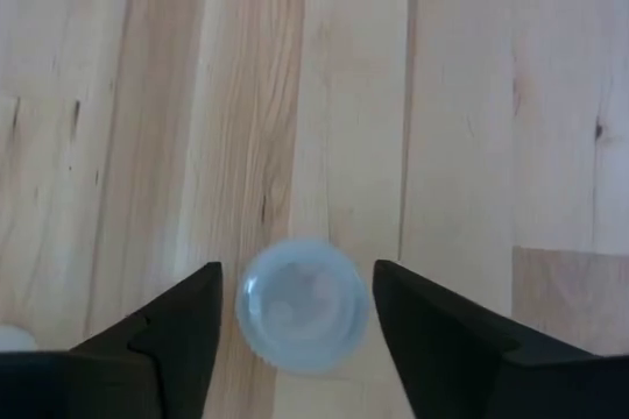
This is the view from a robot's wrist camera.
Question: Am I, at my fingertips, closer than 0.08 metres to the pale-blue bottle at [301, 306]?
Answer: yes

